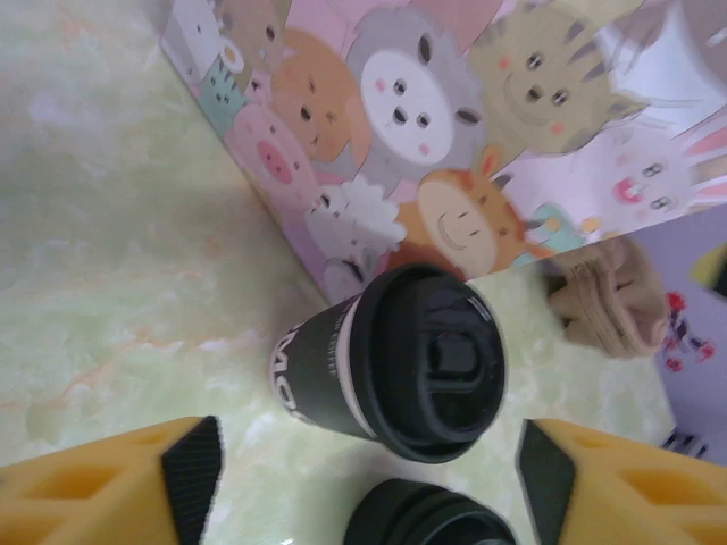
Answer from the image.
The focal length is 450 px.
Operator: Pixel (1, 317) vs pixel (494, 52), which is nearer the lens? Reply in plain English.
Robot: Of pixel (1, 317) and pixel (494, 52), the shallower in depth is pixel (494, 52).
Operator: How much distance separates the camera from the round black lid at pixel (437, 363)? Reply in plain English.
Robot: As far as I can tell, the round black lid at pixel (437, 363) is 180 mm from the camera.
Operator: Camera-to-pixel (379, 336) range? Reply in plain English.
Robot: Seen from the camera, pixel (379, 336) lies at a depth of 177 mm.
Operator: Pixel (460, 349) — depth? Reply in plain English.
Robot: The distance from the camera to pixel (460, 349) is 192 mm.
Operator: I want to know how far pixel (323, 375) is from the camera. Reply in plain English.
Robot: As far as I can tell, pixel (323, 375) is 201 mm from the camera.
